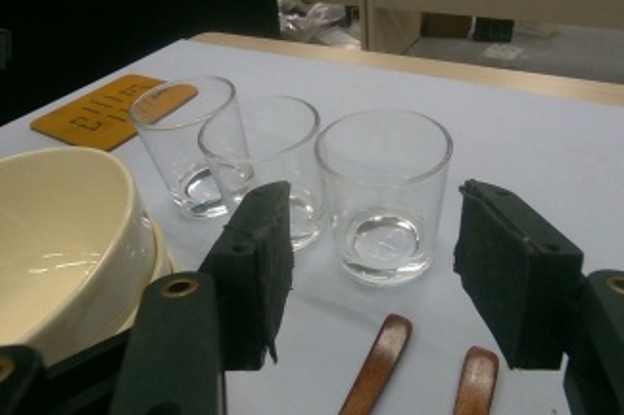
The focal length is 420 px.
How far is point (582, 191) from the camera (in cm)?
30.3
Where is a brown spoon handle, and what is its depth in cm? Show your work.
Location: (480, 367)
Edge pixels: (459, 378), (493, 386)
Size in pixels = sqrt((493 - 459)^2 + (386 - 378)^2) = 35 px
Actual size ≈ 1.6 cm
Distance = focal length * actual size / size in pixels = 420 * 1.6 / 35 = 19.2 cm
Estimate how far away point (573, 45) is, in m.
2.099
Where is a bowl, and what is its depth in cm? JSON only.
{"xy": [50, 256], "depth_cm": 20.5}
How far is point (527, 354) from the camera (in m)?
0.074
